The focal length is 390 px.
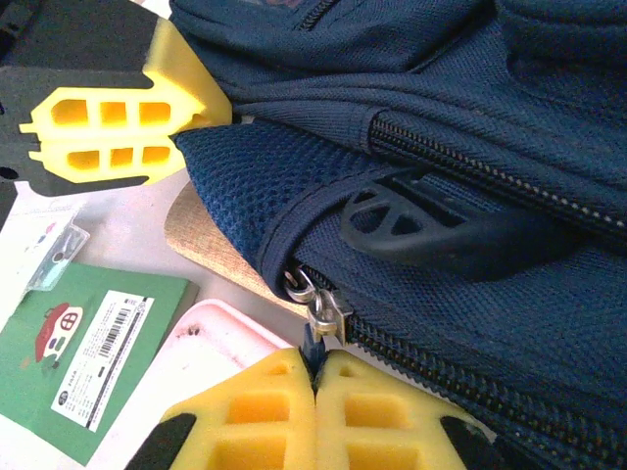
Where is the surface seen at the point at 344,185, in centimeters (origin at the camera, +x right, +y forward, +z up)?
(0.8, 9.2, 1.2)

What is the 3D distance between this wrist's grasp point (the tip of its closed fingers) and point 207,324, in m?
0.07

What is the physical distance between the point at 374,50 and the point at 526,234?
0.219 ft

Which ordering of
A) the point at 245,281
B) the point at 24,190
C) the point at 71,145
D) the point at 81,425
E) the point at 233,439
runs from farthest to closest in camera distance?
the point at 24,190 → the point at 81,425 → the point at 245,281 → the point at 71,145 → the point at 233,439

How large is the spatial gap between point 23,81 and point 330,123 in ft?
0.26

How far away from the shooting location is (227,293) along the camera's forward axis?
0.19 metres

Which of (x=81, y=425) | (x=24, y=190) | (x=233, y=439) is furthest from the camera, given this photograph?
(x=24, y=190)

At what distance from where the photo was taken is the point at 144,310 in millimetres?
195

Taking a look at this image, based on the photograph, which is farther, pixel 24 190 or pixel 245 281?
pixel 24 190

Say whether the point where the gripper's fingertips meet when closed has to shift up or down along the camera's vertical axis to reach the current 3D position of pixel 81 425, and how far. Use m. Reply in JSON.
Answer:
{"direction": "down", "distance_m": 0.055}

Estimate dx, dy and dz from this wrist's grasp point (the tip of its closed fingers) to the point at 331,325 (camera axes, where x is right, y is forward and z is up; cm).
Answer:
(0.3, -1.0, 1.4)

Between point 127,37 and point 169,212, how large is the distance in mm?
95

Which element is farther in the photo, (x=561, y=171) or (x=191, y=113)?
(x=191, y=113)

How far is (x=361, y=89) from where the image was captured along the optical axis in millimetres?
103

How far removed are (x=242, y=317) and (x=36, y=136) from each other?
0.09 metres

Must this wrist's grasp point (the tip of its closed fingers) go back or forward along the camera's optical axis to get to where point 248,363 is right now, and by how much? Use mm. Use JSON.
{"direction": "forward", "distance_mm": 38}

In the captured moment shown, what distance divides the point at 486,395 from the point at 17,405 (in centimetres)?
24.3

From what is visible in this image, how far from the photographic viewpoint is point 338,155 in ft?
0.34

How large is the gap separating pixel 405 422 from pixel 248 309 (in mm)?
123

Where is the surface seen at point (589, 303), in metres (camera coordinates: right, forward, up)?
(0.048, 0.066, -0.012)

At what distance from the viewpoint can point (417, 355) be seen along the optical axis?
74mm

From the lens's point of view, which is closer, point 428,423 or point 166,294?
point 428,423

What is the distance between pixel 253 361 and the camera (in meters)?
0.13

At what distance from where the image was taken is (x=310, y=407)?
66mm

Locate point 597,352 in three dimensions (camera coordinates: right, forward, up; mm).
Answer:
(45, 60, -19)

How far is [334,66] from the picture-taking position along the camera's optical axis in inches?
4.52

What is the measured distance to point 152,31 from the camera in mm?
120
